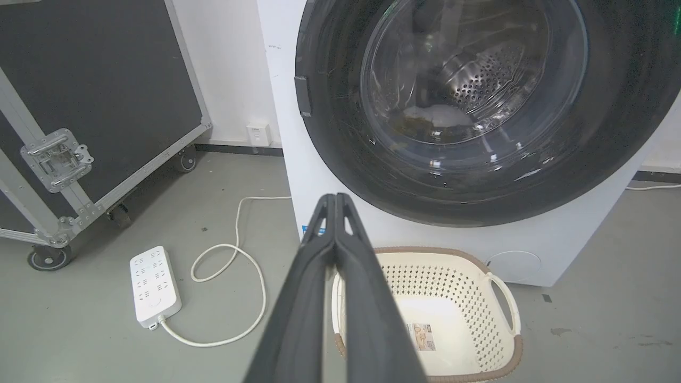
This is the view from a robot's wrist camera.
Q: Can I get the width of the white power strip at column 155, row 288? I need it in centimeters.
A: about 10.3 centimeters
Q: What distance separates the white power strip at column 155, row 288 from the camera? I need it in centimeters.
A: about 65.7 centimeters
